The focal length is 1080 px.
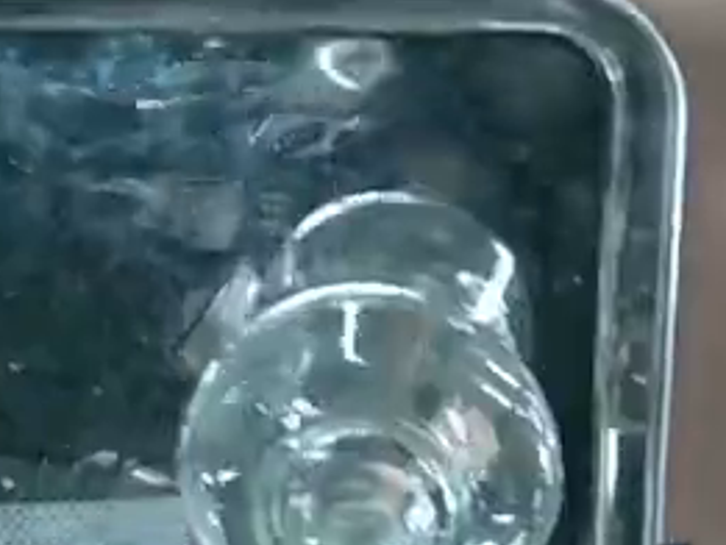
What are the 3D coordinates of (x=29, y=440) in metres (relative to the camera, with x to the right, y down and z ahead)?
(-0.081, 0.041, 0.273)

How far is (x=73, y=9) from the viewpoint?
236 mm

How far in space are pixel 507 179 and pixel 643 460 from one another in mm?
72

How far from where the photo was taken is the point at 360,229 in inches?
9.62

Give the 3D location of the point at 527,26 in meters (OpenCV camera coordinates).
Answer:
(0.036, -0.053, 0.229)

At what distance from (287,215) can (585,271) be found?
0.070 meters

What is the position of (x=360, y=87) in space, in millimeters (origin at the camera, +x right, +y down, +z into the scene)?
(0, -41, 240)

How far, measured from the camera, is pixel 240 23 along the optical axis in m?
0.238

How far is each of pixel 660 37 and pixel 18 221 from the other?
0.151 metres

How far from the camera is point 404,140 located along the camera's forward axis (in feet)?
0.795

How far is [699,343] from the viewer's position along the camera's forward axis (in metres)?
0.250

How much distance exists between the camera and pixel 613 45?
0.223 meters

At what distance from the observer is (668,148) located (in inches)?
8.60

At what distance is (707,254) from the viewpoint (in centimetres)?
24.4

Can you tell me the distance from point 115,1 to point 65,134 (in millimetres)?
36

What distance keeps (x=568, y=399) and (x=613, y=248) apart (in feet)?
0.127

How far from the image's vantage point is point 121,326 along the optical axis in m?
0.262
